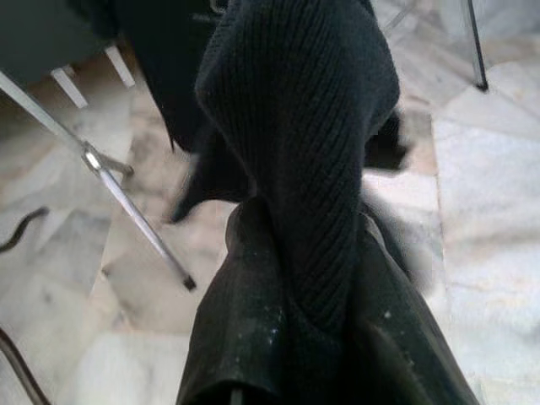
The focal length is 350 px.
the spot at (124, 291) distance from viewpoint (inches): 33.4
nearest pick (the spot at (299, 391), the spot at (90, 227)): spot at (299, 391)
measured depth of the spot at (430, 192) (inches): 35.1
